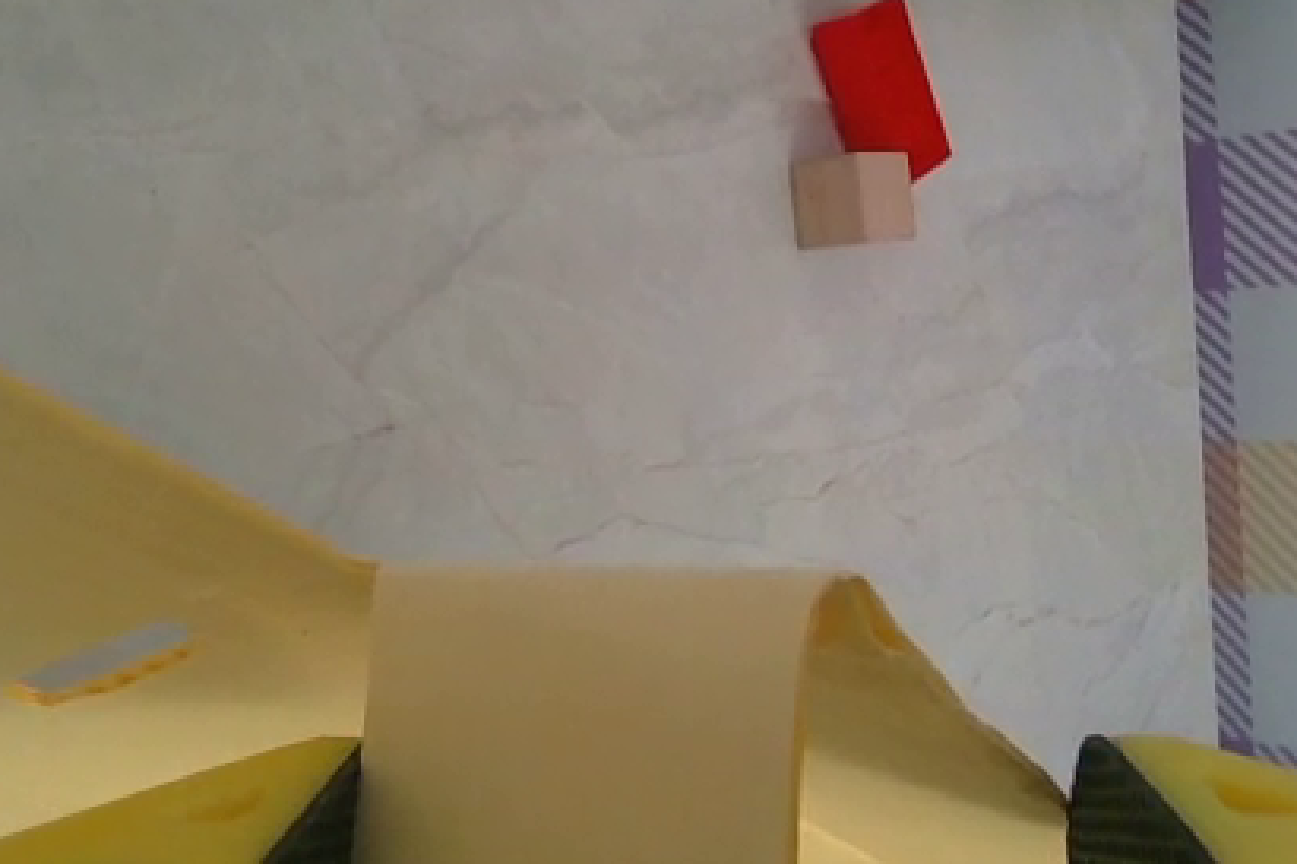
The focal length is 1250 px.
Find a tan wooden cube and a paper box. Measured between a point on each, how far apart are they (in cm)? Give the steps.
Tan wooden cube: pixel (849, 200), depth ≈ 41.7 cm
Paper box: pixel (570, 833), depth ≈ 7.6 cm
Gap across the image ≈ 9.0 cm
Depth gap = 41.7 − 7.6 = 34.1 cm
Total distance = √(gap across the image² + depth gap²) = √(9.0² + 34.1²) = 35.3 cm
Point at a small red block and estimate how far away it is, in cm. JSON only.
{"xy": [874, 80], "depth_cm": 44.0}
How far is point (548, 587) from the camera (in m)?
0.081
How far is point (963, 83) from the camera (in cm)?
51.2
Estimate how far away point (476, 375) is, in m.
0.339
